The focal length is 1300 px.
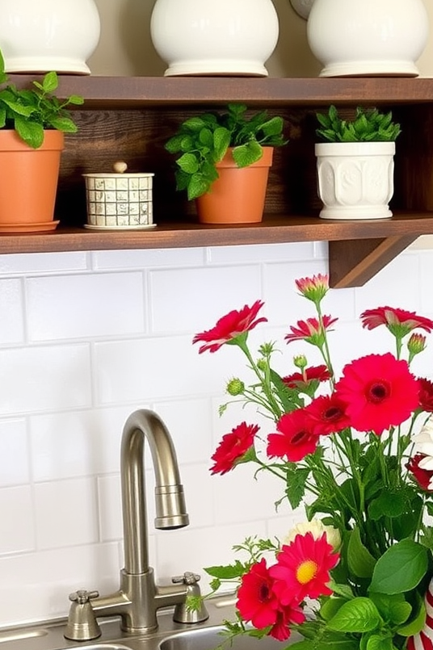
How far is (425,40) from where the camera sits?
6.24 ft

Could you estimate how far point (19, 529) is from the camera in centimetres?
202

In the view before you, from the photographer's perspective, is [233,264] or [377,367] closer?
[377,367]

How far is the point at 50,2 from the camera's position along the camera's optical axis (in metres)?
1.69

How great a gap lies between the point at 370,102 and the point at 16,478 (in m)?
0.79

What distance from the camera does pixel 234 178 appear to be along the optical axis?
6.02ft

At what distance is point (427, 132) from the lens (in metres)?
2.04

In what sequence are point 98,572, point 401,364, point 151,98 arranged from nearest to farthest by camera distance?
point 401,364 < point 151,98 < point 98,572

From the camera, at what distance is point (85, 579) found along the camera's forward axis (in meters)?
2.06

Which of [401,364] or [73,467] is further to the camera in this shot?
[73,467]

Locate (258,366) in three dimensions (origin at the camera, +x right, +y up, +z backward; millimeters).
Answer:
(37, -36, -1123)

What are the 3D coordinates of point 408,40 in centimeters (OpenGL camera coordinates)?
(28, 41, -188)

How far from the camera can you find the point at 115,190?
1750 millimetres

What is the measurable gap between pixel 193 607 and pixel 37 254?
2.67 ft

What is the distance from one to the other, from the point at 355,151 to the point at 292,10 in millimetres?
326

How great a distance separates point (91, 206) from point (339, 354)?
0.61 metres

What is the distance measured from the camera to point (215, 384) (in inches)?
83.5

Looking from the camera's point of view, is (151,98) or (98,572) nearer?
(151,98)

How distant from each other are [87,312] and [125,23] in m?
0.44

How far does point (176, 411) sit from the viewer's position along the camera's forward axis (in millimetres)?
2099

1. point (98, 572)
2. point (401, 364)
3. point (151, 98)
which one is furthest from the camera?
point (98, 572)

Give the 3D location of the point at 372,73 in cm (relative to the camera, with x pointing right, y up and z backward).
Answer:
(23, 36, -188)

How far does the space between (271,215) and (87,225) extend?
39 cm
